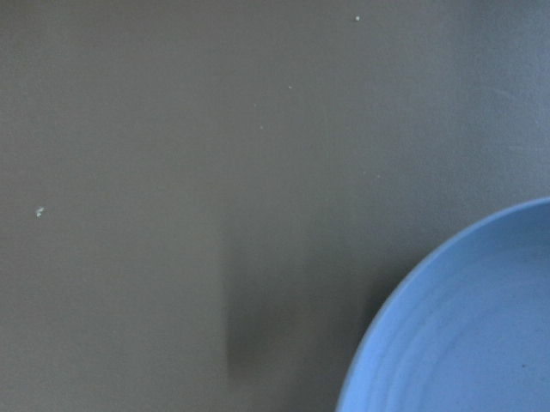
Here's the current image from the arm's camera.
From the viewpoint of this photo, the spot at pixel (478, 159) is 7.6 inches away.
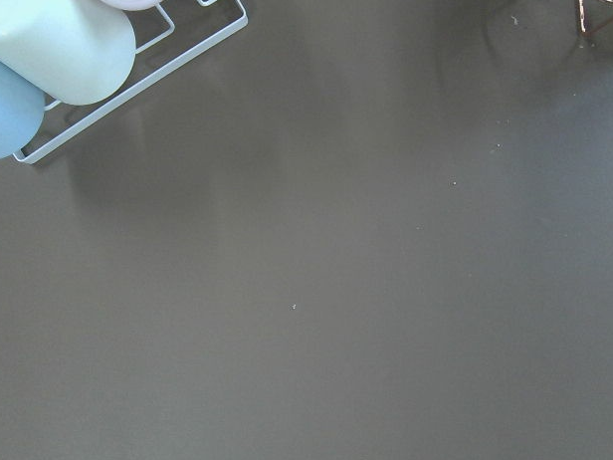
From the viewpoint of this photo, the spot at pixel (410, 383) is 15.4 inches away.
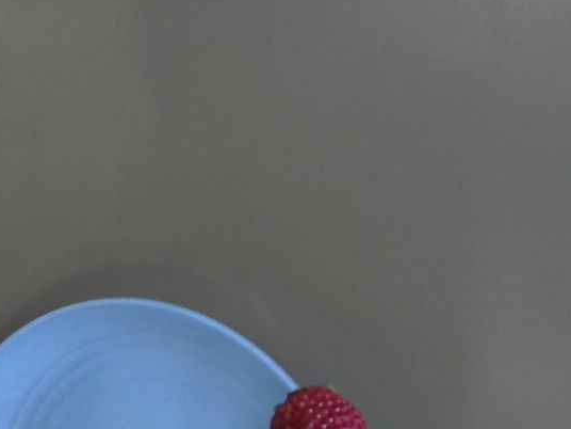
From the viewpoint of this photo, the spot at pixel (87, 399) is 10.5 inches away.
